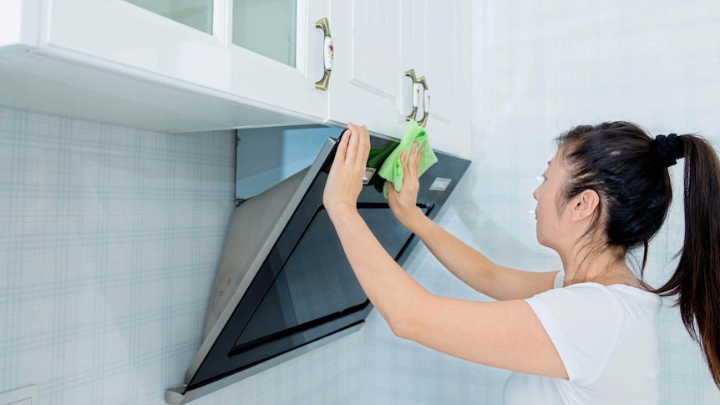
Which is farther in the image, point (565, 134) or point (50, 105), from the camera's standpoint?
point (565, 134)

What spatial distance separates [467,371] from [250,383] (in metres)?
0.70

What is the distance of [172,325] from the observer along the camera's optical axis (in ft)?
3.43

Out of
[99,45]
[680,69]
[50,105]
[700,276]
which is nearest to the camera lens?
[99,45]

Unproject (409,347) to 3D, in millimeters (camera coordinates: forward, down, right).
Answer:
(1674, 477, 163)

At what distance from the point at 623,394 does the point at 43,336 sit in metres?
0.94

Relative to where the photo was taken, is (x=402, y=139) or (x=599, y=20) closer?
(x=402, y=139)

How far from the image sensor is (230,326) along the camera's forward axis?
3.20 ft

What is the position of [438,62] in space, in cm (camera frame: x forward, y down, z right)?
(133, -37, 21)

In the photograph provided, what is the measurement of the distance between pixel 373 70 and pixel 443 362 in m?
1.02

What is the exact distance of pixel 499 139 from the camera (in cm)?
156

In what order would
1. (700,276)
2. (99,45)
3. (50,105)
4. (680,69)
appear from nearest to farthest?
(99,45)
(50,105)
(700,276)
(680,69)

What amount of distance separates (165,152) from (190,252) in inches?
8.6

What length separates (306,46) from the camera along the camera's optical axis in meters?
0.79

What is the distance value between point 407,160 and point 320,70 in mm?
313

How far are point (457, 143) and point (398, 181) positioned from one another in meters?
0.43

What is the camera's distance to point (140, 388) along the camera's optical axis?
98 cm

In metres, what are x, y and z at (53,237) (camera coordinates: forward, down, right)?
(0.83, 0.06, -0.50)

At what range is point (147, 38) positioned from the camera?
533 millimetres

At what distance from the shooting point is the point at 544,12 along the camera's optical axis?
4.98ft

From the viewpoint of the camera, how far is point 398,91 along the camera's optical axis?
1.09 m

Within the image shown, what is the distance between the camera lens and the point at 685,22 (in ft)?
4.44
